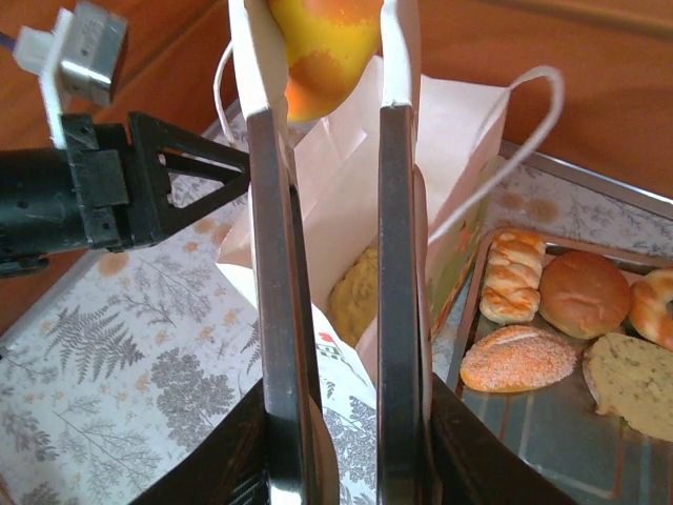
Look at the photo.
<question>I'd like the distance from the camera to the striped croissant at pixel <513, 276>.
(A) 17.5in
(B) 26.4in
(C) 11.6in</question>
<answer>A</answer>
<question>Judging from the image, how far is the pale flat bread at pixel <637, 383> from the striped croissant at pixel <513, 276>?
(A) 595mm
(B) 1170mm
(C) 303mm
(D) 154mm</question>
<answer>D</answer>
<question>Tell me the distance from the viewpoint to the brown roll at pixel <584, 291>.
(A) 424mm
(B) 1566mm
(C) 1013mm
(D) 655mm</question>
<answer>A</answer>
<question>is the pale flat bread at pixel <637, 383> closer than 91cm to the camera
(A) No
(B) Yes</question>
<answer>B</answer>
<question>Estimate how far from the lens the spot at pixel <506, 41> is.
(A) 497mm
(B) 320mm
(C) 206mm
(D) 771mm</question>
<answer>A</answer>
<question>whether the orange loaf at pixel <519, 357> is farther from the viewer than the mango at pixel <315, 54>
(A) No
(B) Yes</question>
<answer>B</answer>
